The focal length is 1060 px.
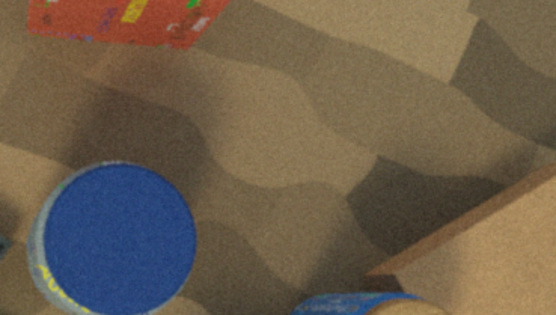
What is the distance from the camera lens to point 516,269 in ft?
2.24

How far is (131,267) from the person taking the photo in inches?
21.55

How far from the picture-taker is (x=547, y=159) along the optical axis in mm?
761

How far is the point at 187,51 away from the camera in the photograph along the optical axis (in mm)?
699

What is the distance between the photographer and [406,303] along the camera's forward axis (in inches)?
22.50

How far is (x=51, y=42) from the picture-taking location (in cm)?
67.5

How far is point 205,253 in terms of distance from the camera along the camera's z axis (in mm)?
685
